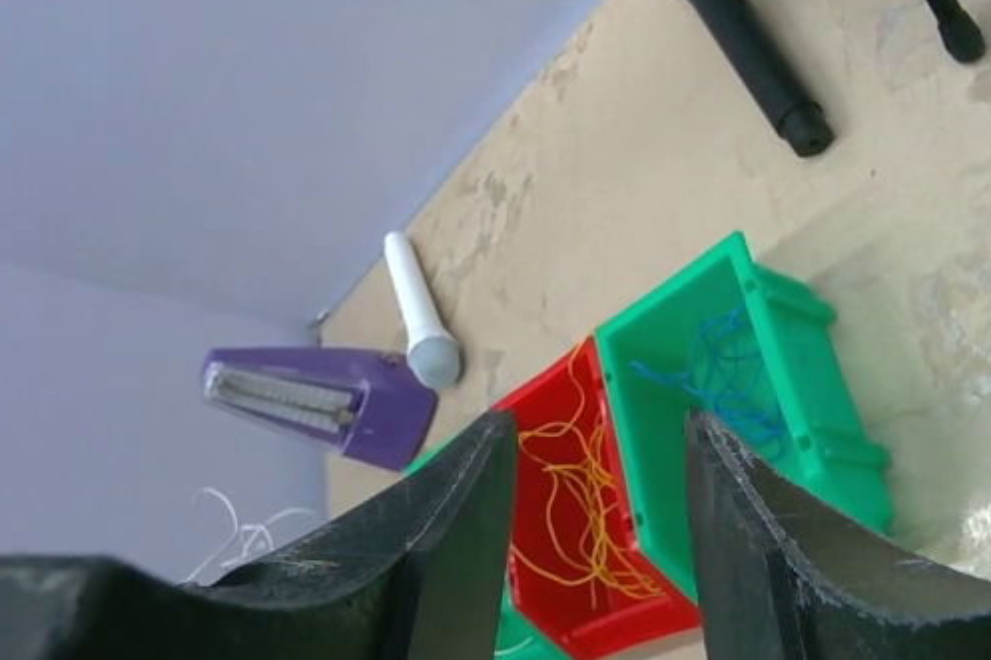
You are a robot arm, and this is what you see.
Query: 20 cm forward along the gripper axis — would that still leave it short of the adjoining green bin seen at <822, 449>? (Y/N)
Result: N
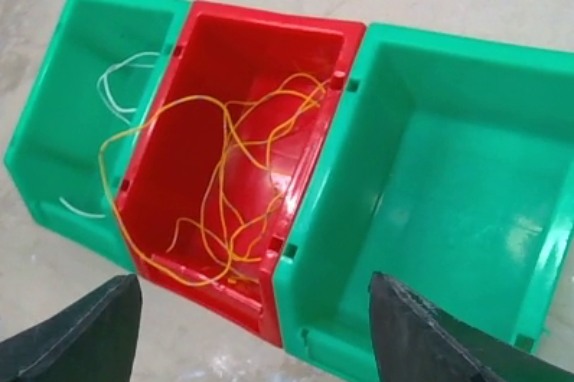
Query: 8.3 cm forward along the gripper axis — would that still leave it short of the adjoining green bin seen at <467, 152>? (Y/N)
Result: Y
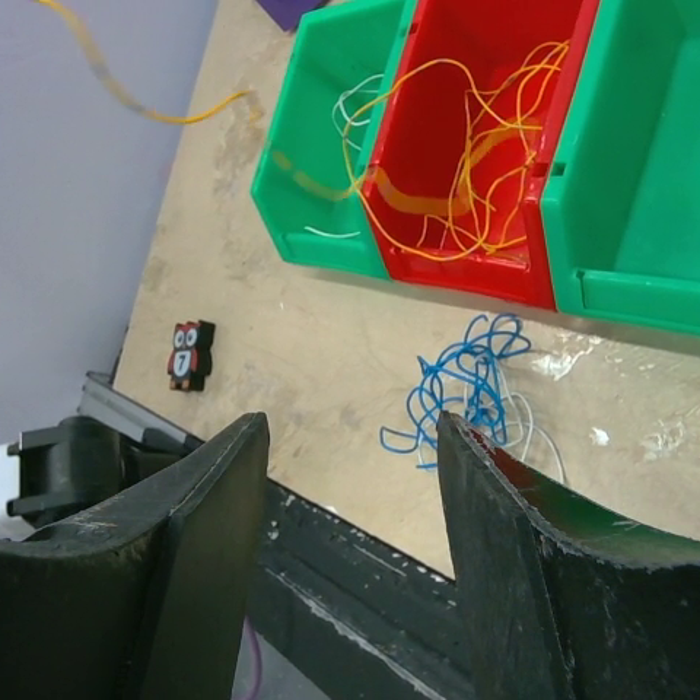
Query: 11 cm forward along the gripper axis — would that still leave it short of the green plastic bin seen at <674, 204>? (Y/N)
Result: Y
